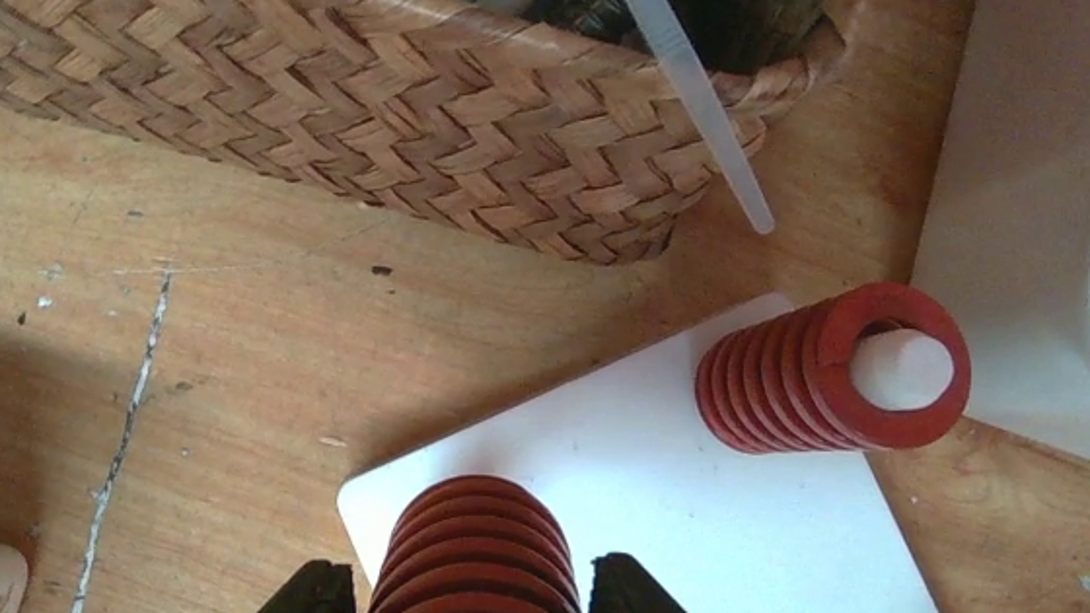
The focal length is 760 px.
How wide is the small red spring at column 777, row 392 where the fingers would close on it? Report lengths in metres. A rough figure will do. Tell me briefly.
Close to 0.03 m.
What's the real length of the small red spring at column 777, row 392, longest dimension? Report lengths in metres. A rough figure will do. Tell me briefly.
Somewhere around 0.06 m.
